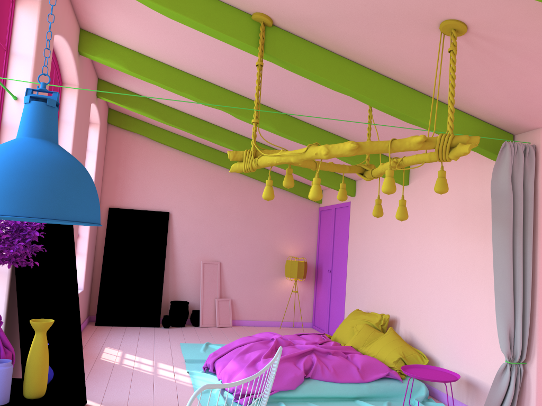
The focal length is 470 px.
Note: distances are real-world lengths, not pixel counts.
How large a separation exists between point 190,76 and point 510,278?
4.29m

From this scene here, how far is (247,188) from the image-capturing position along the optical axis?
9.82 metres

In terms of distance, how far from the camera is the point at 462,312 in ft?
17.2

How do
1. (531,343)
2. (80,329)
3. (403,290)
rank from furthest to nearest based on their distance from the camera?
(403,290)
(80,329)
(531,343)

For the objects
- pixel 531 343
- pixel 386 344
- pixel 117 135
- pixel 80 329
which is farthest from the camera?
pixel 117 135

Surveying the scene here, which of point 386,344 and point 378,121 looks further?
point 386,344

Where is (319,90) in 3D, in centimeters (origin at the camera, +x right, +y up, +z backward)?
(53, 130, -517)

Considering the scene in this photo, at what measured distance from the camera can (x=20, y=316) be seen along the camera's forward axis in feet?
11.5

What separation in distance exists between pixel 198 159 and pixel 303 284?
3.43 meters

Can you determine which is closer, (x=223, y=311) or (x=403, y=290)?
(x=403, y=290)

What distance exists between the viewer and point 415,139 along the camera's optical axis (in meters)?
3.24

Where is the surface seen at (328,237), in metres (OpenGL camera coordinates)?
(1.17, -0.58, -9.54)

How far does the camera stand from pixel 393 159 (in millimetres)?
3804

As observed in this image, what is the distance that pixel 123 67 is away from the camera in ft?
18.9

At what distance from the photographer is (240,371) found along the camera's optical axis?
5.38 metres

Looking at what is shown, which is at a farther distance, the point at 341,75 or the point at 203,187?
the point at 203,187

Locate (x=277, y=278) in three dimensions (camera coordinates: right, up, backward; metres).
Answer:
(0.14, -1.48, -9.85)

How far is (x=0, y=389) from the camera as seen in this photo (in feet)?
7.39

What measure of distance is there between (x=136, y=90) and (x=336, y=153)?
16.5 feet

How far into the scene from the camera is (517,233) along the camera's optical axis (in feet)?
14.1

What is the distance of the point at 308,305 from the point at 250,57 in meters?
6.31

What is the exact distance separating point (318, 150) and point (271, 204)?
6.48m

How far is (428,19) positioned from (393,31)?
34cm
